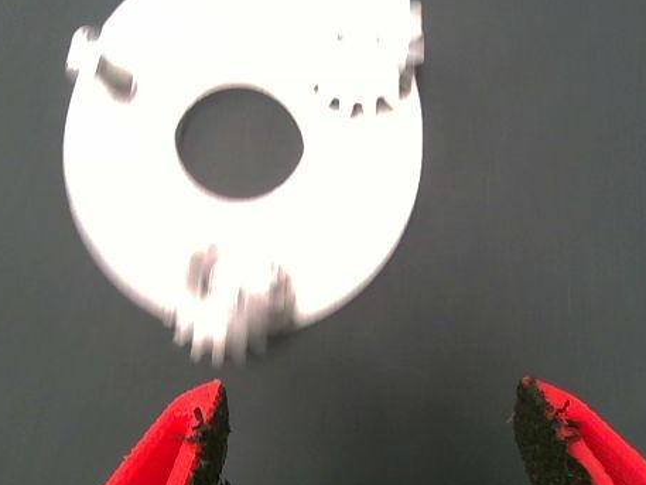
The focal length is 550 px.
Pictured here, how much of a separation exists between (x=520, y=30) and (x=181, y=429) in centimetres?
18.7

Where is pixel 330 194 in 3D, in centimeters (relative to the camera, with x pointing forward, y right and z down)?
(20.0, 0.3, -1.7)

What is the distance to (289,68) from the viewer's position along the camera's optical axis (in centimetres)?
20.1

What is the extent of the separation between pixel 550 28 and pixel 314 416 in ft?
0.553

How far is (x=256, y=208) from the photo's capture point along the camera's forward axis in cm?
20.3

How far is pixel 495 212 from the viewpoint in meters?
0.202

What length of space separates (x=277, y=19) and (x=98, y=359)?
0.147m

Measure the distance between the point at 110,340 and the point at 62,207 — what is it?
0.182 feet

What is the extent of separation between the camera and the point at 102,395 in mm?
214

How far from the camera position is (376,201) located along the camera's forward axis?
200 millimetres

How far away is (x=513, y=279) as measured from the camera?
202mm

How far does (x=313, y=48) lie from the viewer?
200 mm

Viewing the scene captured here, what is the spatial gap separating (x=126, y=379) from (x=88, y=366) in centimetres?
1.6

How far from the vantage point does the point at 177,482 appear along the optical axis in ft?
0.222

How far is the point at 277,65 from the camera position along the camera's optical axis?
0.202 metres

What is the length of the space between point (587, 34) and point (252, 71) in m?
0.122

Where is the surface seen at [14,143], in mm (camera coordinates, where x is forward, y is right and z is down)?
(215, -121, -39)

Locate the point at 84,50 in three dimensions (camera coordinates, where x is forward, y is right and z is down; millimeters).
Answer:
(207, -89, -72)
